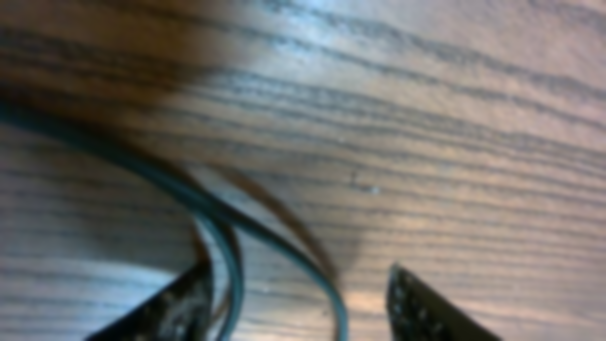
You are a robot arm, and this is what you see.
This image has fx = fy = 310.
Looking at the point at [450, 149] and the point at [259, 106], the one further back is the point at [450, 149].
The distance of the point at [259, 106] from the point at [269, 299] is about 70 millimetres.
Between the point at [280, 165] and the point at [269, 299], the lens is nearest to the point at [280, 165].
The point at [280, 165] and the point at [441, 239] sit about 77 millimetres from each other.
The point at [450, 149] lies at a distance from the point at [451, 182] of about 14 millimetres.
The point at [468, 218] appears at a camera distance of 121 millimetres.
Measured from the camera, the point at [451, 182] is 109 millimetres away.
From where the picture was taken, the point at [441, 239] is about 122 millimetres away.
